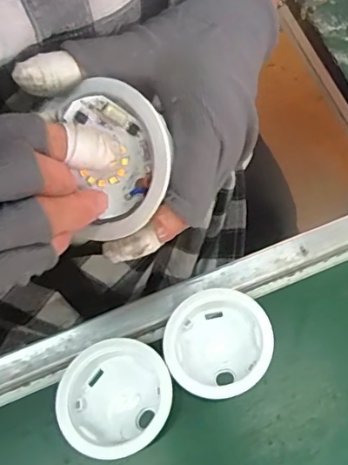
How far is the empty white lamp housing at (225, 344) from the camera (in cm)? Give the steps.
Opposite edges: (162, 344), (274, 344)
Physical size ≈ 7.8 cm
Size in pixels = 274 − 162 = 112 px
Focal length ≈ 490 px
Depth = focal length × physical size ÷ size in pixels = 490 × 7.8 ÷ 112 = 34.1 cm
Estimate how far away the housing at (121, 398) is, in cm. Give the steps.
Opposite edges: (113, 338), (113, 460)
Physical size ≈ 8.1 cm
Size in pixels = 460 − 338 = 122 px
Depth = focal length × physical size ÷ size in pixels = 490 × 8.1 ÷ 122 = 32.5 cm
